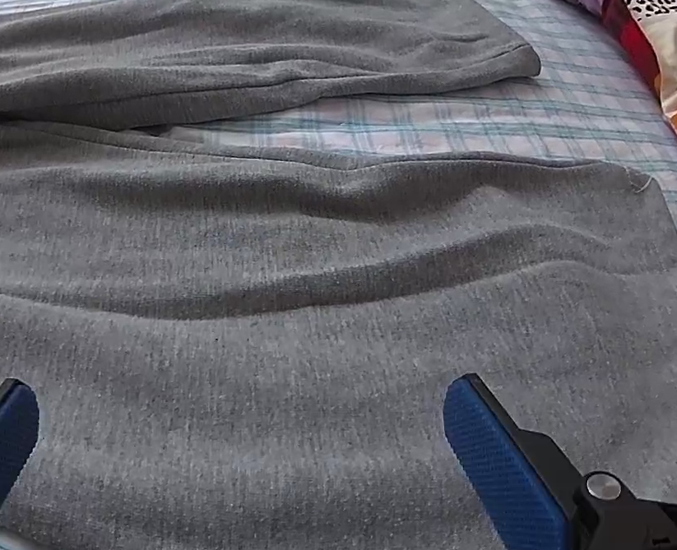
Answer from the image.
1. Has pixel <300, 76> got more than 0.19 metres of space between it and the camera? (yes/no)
Yes
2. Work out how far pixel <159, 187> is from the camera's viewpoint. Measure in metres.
The depth is 0.258 metres.
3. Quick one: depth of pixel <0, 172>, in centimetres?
It's about 25.3 centimetres away.
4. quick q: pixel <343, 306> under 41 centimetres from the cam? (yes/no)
Yes
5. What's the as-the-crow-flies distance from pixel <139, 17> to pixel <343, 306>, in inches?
12.4 inches
